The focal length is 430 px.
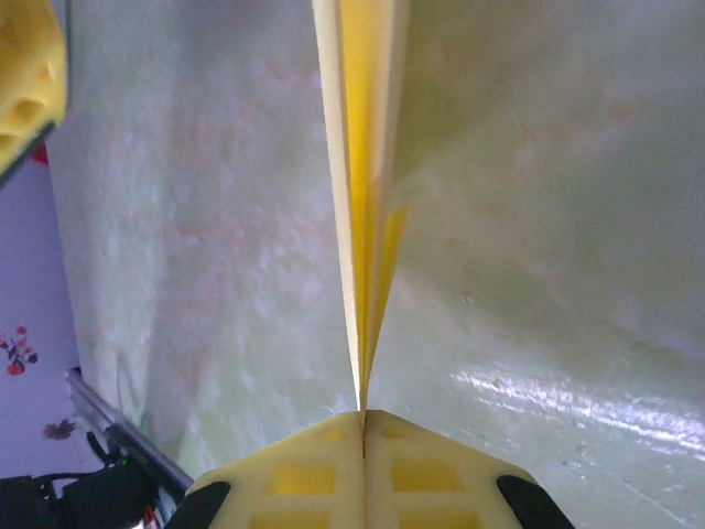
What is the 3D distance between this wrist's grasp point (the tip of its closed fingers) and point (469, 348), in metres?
0.063

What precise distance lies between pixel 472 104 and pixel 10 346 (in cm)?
71.3

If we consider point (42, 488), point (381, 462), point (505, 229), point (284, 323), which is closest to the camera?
point (381, 462)

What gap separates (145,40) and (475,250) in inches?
11.02

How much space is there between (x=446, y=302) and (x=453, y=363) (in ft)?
0.070

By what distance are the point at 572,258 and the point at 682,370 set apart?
0.036 metres

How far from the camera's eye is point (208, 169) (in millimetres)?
251

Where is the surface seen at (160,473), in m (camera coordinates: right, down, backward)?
(-0.177, 0.188, -0.384)

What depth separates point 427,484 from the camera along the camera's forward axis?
0.237 feet

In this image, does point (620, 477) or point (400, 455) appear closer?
point (400, 455)

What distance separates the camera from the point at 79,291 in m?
0.521

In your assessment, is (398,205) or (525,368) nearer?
(525,368)

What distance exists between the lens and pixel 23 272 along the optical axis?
1.955 feet

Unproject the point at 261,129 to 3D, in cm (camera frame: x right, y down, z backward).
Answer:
(-4.6, -6.6, -20.9)

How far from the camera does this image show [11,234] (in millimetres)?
583

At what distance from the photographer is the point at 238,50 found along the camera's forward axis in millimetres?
213

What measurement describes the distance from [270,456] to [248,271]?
6.81 inches

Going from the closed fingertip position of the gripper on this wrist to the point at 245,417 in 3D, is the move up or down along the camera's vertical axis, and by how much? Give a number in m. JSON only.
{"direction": "down", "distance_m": 0.057}

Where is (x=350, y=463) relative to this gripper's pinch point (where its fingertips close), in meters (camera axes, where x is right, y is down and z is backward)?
(-0.003, -0.005, 0.025)

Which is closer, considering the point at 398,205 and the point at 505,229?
the point at 505,229

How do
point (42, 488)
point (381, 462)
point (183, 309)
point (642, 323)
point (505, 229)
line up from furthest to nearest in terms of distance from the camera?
point (42, 488) → point (183, 309) → point (505, 229) → point (642, 323) → point (381, 462)

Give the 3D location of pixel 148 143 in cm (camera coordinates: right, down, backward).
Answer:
(-15.1, -8.8, -31.0)

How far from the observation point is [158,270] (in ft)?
1.083

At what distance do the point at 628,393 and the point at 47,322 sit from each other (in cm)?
73.0

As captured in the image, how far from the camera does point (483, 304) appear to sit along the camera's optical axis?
13.7 cm

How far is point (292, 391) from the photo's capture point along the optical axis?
0.222 m

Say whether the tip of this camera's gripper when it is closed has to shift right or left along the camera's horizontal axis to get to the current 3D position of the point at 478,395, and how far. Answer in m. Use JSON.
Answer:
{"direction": "right", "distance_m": 0.039}
